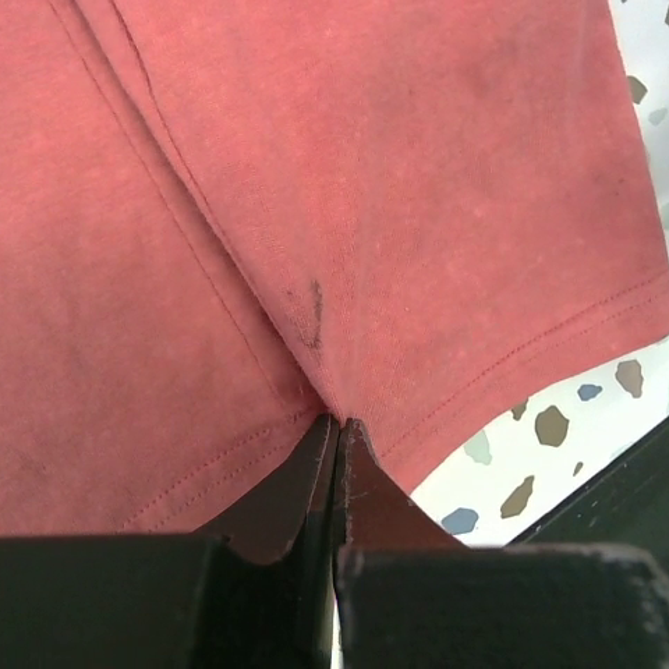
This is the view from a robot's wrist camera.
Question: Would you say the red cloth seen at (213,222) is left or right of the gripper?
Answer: Left

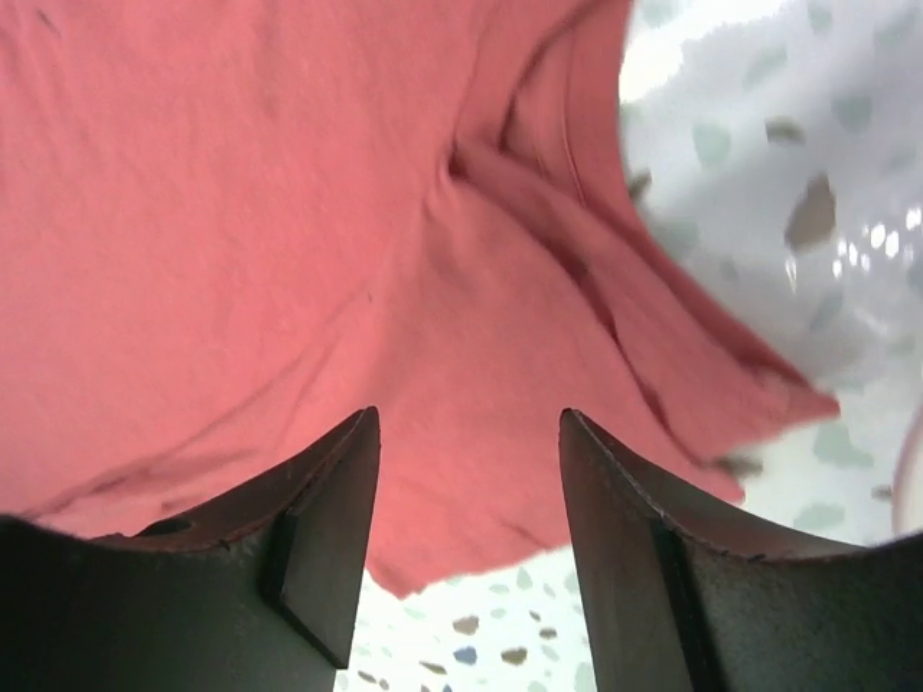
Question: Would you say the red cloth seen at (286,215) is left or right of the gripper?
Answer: Left

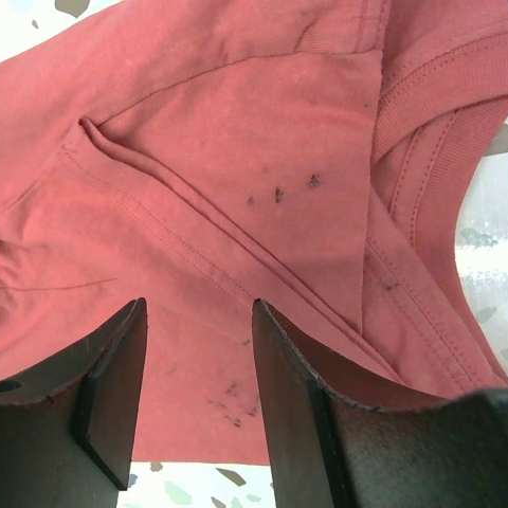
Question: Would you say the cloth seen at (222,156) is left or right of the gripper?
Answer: Right

